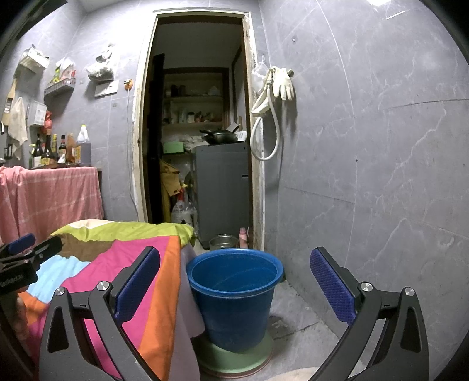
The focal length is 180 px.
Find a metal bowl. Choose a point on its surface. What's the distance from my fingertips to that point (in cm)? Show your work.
Where the fingertips would meet: at (234, 245), depth ≈ 12.9 cm
Metal bowl: at (224, 242), depth ≈ 134.3 cm
Forward = object depth - fingertip depth = 134.3 - 12.9 = 121.4 cm
Right of the fingertips ≈ -6.2 cm
Down from the fingertips ≈ 32.0 cm
Total distance = sqrt(forward^2 + right^2 + down^2) = sqrt(121.4^2 + (-6.2)^2 + 32.0^2) = 125.7 cm
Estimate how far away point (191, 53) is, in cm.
162.6
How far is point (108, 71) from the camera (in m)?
0.691
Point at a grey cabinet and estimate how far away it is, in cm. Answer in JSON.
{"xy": [223, 188], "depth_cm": 140.6}
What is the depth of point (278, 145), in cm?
94.8
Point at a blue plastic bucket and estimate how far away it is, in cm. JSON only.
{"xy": [234, 293], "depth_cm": 34.5}
